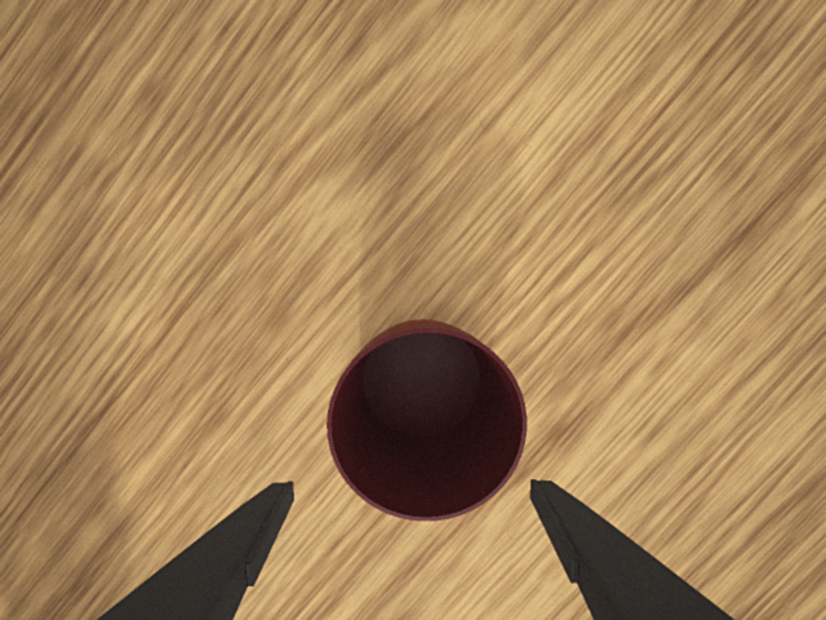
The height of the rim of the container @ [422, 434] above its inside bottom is 70mm.
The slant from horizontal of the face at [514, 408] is 89 deg.
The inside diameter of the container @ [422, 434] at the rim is 85mm.
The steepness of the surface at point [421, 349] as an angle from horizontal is 0 deg.
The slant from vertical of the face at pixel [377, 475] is 2 deg.
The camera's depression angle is 84 deg.
